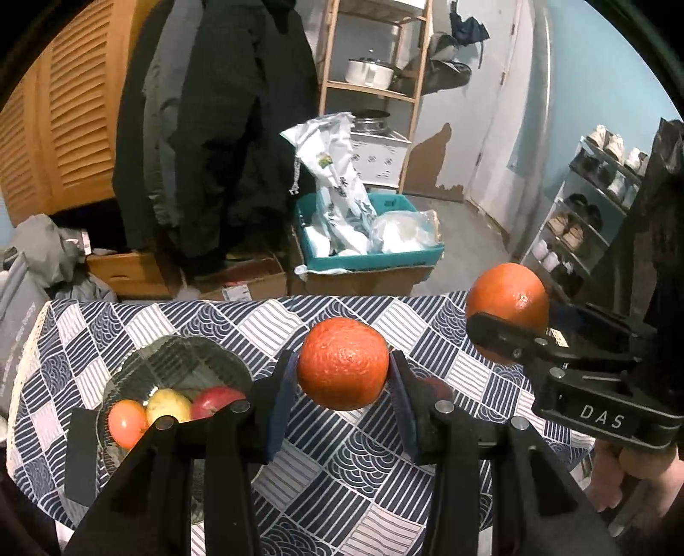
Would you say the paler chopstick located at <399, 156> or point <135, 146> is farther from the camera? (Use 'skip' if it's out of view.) skip
Point to a red apple, then give the depth in centimeters. (Use 'skip' if it's out of view.) <214, 402>, 24 cm
Say which is more distant from the camera: point <476, 293> or the teal crate. (Use 'skip' if it's out of view.) teal crate
How far off is the yellow fruit located at <168, 406> from whoever took this picture? Report lengths in centimeters. No need to be exact. Digits only. (Use 'skip' if it's out of view.) 23
